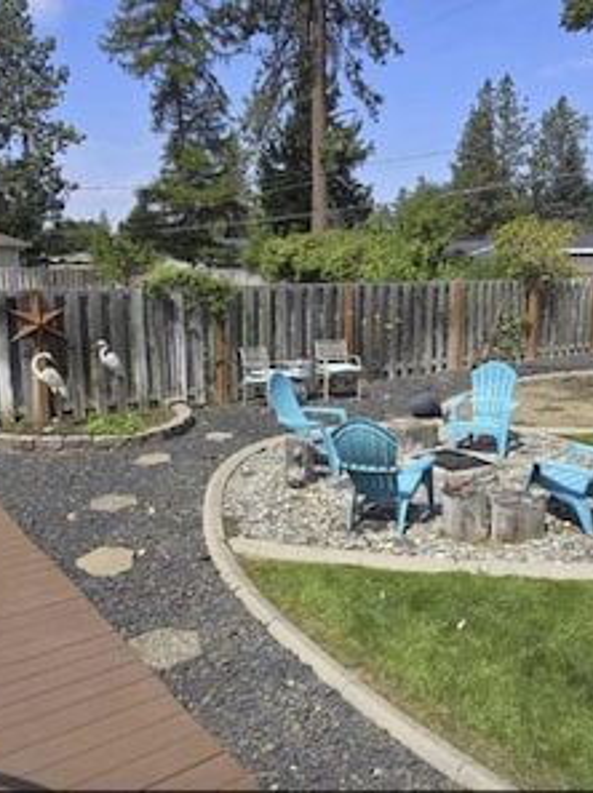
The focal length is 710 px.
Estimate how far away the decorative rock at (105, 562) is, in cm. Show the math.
Opposite edges: (74, 562), (135, 562)
True size ≈ 37.2 cm
Size in the image = 135 - 74 = 61 px
Depth = focal length * true size / size in the image = 710 * 37.2 / 61 = 433.0 cm
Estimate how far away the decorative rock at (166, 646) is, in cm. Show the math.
Opposite edges: (139, 657), (198, 633)
True size ≈ 30.6 cm
Size in the image = sqrt((198 - 139)^2 + (657 - 633)^2) = 64 px
Depth = focal length * true size / size in the image = 710 * 30.6 / 64 = 339.5 cm
